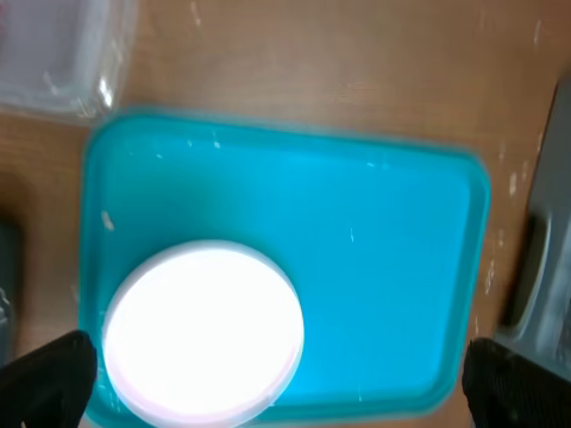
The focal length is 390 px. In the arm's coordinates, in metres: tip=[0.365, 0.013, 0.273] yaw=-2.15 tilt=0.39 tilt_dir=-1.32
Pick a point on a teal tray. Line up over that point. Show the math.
Teal tray: at (359, 208)
Going straight down, the gripper lands at: (200, 202)
Gap right in the picture ≈ 0.163 m
Gap up in the picture ≈ -0.012 m
Picture right, in the arm's axes = (cos(yaw), sin(yaw)) = (cos(-2.15), sin(-2.15)) = (-0.547, -0.837)
Picture up, in the arm's axes = (-sin(yaw), cos(yaw)) = (0.837, -0.547)
Move = gap right * picture right + gap up * picture up = 0.163 * (-0.547, -0.837) + (-0.012) * (0.837, -0.547) = (-0.099, -0.130) m
New position = tip + move = (0.365, 0.013) + (-0.099, -0.130) = (0.266, -0.117) m
Length of the move = sqrt((-0.099)^2 + (-0.130)^2) = 0.163 m
Lined up before moving (within 0.02 m)? 0.163 >= 0.02, so no
